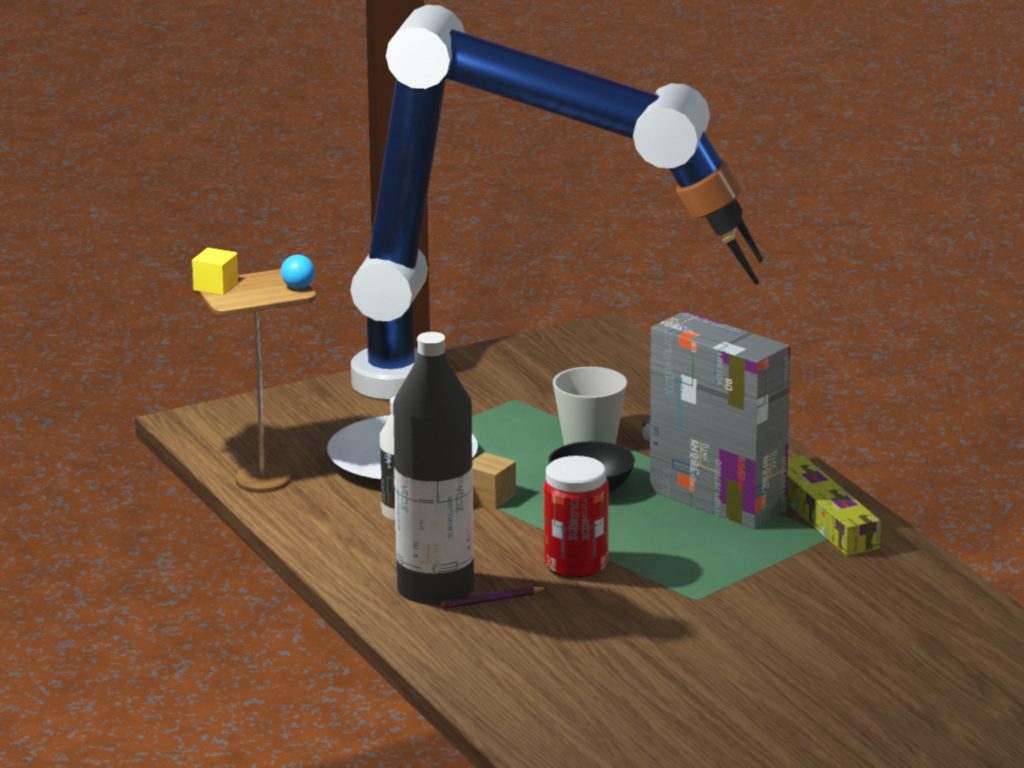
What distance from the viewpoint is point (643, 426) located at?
191.61 inches

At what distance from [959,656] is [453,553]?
0.58 m

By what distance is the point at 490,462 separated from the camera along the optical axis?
4699 mm

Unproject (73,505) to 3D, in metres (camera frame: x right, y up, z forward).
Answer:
(-0.725, -0.201, 6.526)

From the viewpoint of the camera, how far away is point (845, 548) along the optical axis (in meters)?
4.57

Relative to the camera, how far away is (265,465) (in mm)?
4782

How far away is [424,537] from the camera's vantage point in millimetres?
4434

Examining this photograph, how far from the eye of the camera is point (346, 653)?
19.863 ft

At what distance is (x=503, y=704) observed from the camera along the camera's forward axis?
425.8cm

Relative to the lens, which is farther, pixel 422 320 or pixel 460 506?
pixel 422 320

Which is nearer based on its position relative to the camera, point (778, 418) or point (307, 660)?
point (778, 418)

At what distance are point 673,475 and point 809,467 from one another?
0.533 ft

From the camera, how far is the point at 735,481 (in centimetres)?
462.8

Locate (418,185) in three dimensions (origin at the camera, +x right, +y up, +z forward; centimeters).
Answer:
(-11.5, 24.5, 486.5)

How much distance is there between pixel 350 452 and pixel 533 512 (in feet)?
0.88

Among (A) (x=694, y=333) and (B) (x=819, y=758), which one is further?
(A) (x=694, y=333)

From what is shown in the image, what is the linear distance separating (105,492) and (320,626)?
60.9 centimetres
